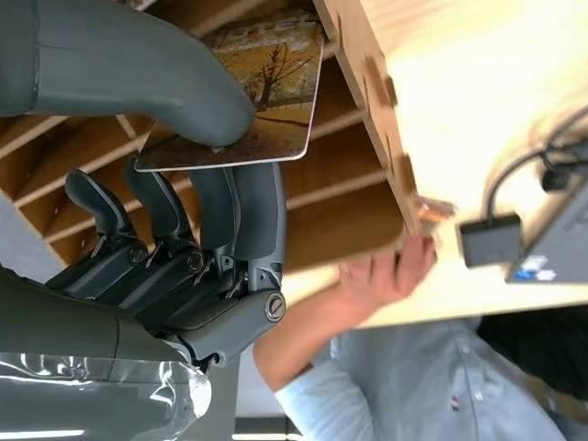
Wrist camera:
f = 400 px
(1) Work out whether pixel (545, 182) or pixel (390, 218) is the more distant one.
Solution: Pixel (545, 182) lies farther out.
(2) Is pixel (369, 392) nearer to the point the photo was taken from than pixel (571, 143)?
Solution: No
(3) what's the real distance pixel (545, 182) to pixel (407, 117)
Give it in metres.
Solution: approx 0.125 meters
